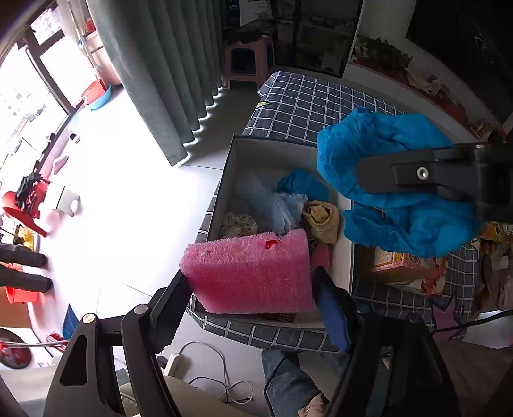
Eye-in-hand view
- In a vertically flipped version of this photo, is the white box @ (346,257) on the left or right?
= right
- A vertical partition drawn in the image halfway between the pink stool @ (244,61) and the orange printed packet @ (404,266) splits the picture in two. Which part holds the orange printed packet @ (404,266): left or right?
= right
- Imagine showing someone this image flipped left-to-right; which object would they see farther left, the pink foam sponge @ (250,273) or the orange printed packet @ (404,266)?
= the orange printed packet
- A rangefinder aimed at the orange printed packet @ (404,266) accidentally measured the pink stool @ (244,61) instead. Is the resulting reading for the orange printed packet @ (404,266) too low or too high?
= too high
